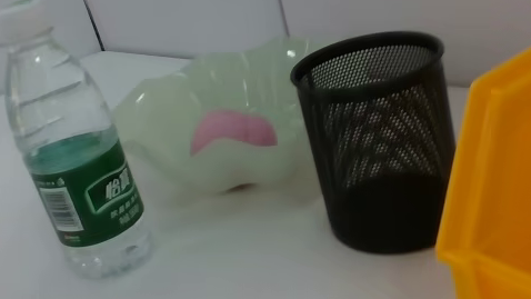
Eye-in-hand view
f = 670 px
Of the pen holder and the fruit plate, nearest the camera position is the pen holder.
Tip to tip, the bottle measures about 17.8 centimetres.
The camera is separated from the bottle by 40.3 centimetres.
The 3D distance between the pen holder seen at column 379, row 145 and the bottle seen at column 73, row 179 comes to 17.9 centimetres.
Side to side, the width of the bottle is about 5.7 centimetres.
